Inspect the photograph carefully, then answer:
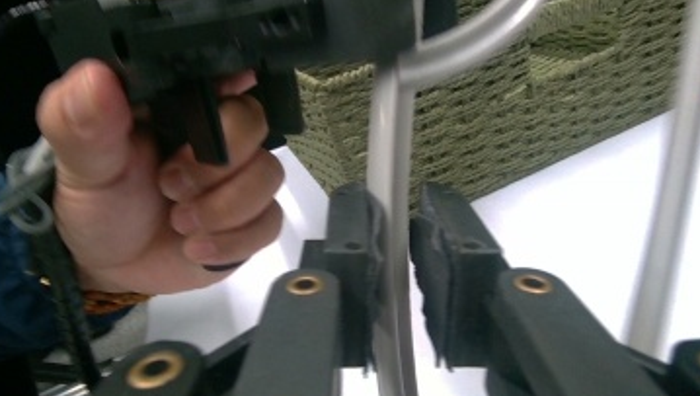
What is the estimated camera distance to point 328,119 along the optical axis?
0.264 metres

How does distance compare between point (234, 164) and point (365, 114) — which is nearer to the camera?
point (234, 164)

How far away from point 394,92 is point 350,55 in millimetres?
14

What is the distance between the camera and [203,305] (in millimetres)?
296

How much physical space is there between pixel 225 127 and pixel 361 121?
13.4 cm

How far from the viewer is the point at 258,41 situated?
10.5cm

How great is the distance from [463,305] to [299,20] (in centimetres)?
6.9

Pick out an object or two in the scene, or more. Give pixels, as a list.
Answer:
- hanger [390,153]
- basket [546,75]

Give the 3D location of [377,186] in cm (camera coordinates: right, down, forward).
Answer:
(0.6, -0.3, 9.0)

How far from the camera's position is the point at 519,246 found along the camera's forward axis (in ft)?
0.862

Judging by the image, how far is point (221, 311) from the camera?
0.937ft

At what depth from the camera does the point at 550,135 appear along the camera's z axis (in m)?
0.318

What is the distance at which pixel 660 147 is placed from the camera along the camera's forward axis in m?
0.312

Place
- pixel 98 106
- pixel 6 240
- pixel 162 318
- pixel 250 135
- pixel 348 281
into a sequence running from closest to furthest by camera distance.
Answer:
pixel 348 281
pixel 98 106
pixel 250 135
pixel 6 240
pixel 162 318

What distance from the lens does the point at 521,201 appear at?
0.987 feet

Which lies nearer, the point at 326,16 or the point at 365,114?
the point at 326,16

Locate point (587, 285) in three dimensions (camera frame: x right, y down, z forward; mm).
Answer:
(126, 47, 223)

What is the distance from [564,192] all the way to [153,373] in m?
0.303
